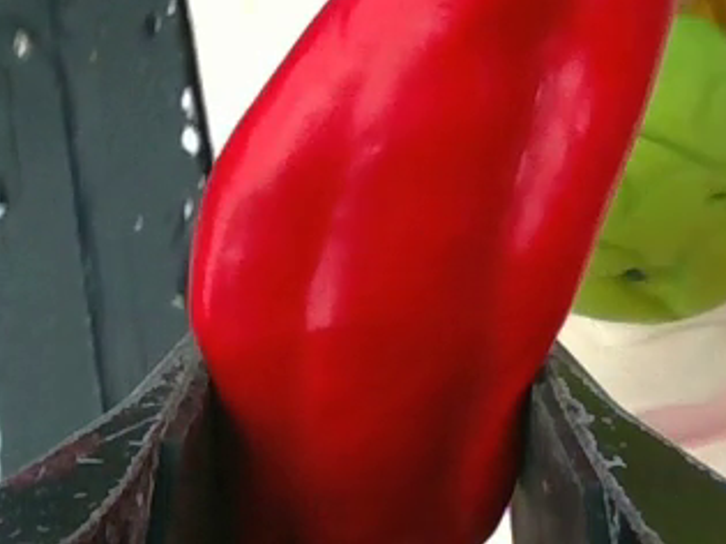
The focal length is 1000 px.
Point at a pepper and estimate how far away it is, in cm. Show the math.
Location: (422, 157)
Edge pixels: (254, 101), (605, 205)
Span in pixels = √((605 - 254)² + (205 - 101)²) = 366 px
True span ≈ 3.8 cm
Distance from the camera = focal length × true span / span in pixels = 1000 × 3.8 / 366 = 10.4 cm
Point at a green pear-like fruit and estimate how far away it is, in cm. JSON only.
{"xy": [694, 208], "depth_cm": 19.7}
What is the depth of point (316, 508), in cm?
11.2
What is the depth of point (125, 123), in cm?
43.9
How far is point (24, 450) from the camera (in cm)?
42.1
